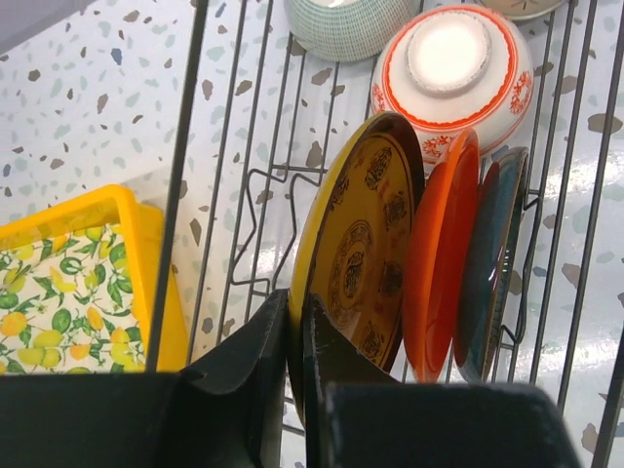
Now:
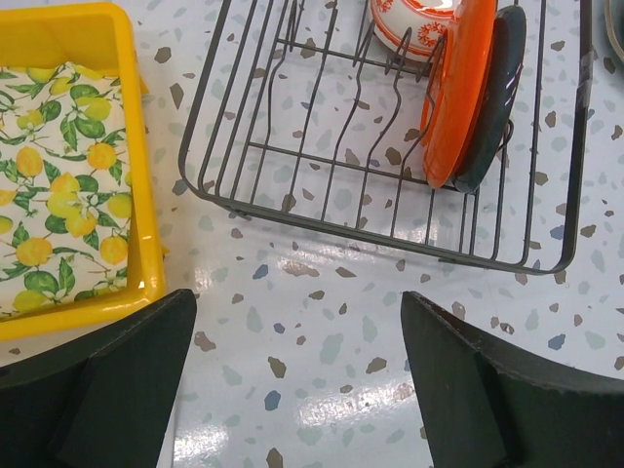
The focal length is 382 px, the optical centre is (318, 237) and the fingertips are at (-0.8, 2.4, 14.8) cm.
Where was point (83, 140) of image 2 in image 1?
[126, 297]
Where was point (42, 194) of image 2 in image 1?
[106, 345]
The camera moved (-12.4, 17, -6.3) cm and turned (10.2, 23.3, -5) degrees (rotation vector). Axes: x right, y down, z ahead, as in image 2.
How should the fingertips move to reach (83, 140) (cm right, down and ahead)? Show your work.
In image 1: (126, 297)
Lens distortion: small
With the camera's turn undone = (126, 297) rotated by (-10.2, -23.3, 5) degrees = (-170, 377)
Parallax in x = -170 - 83 = -253 px
Pixels from centre = -170 - 318 = -488 px
Depth = (focal length * move right - pixels from centre * move ahead) / parallax = (382 * (-12.4) - (-488) * (-6.3)) / (-253) = (-4736.8 - 3074.4) / (-253) = -7811.2 / (-253) = 30.9 cm
Right of the camera ~ -19.3 cm
Down from the camera ~ -7.9 cm
From the fingertips = (right, down, depth) - fingertips = (-19.3, -7.9, 30.9) - (-0.8, 2.4, 14.8) = (-18.5, -10.3, 16.1) cm
Between the fingers? no
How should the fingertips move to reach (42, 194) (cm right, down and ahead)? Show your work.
In image 1: (106, 345)
Lens distortion: small
With the camera's turn undone = (106, 345) rotated by (-10.2, -23.3, 5) degrees = (-236, 456)
Parallax in x = -236 - 42 = -278 px
Pixels from centre = -236 - 318 = -554 px
Depth = (focal length * move right - pixels from centre * move ahead) / parallax = (382 * (-12.4) - (-554) * (-6.3)) / (-278) = (-4736.8 - 3490.2) / (-278) = -8227 / (-278) = 29.6 cm
Right of the camera ~ -21.7 cm
Down from the camera ~ -3.4 cm
From the fingertips = (right, down, depth) - fingertips = (-21.7, -3.4, 29.6) - (-0.8, 2.4, 14.8) = (-20.9, -5.8, 14.8) cm
Between the fingers? no
